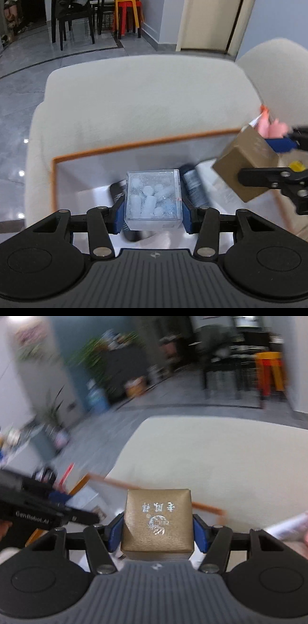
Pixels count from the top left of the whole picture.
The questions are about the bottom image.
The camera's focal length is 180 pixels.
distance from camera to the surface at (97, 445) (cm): 172.0
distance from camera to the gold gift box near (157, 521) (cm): 11.0
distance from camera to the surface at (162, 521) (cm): 11.0
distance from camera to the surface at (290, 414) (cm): 124.0
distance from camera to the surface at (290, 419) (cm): 117.7
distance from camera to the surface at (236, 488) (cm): 31.7
